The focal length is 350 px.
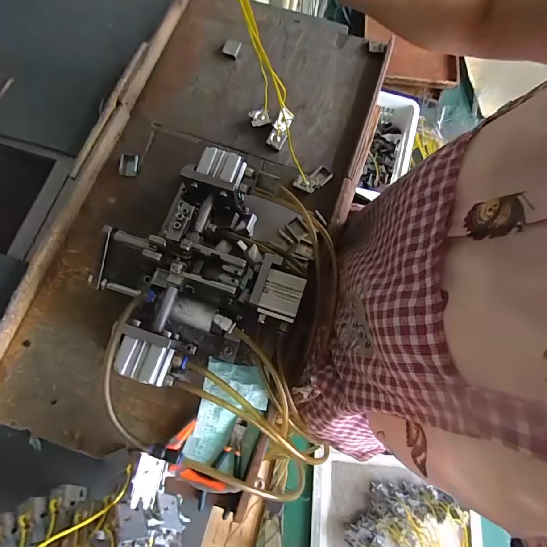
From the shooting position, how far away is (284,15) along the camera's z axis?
2.111ft

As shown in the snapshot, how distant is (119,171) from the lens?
0.555 metres

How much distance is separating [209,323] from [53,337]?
0.230 m

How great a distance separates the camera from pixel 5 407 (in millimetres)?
466

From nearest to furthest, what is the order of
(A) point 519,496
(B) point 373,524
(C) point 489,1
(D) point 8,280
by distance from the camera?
(A) point 519,496 < (C) point 489,1 < (D) point 8,280 < (B) point 373,524

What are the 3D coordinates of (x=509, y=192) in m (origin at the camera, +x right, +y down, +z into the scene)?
(0.139, -0.048, 0.205)

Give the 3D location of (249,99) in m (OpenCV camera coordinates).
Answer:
(-0.040, -0.290, 0.579)

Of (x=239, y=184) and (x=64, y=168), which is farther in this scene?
(x=64, y=168)

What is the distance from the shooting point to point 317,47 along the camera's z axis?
629 millimetres

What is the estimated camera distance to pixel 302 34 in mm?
629

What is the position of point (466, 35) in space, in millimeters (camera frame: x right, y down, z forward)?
(194, -240, 350)

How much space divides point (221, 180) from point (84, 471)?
42.1 cm

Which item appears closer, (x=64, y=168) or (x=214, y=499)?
(x=214, y=499)

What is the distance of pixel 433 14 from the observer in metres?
0.342

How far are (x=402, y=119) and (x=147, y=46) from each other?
2.909ft

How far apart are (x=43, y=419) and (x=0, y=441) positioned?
6.5 centimetres

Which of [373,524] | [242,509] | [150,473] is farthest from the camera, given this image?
[373,524]

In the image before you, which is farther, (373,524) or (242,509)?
(373,524)

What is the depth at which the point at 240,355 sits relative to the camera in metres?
0.478

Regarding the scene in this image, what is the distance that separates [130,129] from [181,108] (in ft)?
0.302

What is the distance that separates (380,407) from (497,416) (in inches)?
4.72

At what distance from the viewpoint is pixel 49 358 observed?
0.486m

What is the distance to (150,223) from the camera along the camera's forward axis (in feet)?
1.797
